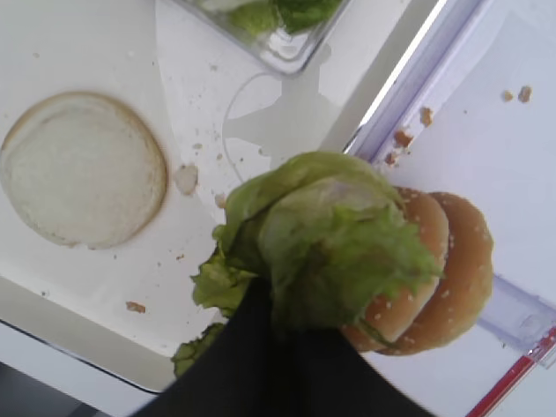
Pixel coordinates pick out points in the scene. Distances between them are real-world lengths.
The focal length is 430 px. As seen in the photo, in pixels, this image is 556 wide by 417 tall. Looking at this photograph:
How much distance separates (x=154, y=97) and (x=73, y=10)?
0.060m

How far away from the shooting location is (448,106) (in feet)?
0.775

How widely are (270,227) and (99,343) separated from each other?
22.8 cm

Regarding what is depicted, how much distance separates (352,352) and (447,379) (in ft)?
0.821

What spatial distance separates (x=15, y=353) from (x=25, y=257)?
0.079m

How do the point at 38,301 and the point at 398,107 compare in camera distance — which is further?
the point at 38,301

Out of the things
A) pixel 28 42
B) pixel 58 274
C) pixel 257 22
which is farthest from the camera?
pixel 58 274

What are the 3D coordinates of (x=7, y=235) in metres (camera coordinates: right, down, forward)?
(-0.170, 0.017, 0.275)

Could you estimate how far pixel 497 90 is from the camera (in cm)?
23.2

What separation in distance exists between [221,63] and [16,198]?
0.461 feet

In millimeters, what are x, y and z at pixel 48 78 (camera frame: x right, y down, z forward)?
(-128, -73, 241)

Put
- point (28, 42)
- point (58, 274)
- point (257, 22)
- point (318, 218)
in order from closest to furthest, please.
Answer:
point (318, 218), point (257, 22), point (28, 42), point (58, 274)

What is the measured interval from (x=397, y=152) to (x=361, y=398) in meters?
0.197

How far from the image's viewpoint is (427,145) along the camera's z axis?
244mm

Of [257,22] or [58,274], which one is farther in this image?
[58,274]

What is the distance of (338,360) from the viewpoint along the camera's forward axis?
79mm

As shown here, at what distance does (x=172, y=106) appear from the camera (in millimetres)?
243

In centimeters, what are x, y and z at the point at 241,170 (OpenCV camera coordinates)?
(-2.1, -2.2, 25.2)

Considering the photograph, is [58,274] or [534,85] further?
[58,274]

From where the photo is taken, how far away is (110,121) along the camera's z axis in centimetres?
23.4

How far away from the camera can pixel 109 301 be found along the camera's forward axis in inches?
11.34

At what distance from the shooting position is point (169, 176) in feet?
0.838

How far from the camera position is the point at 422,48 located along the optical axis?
0.744 feet
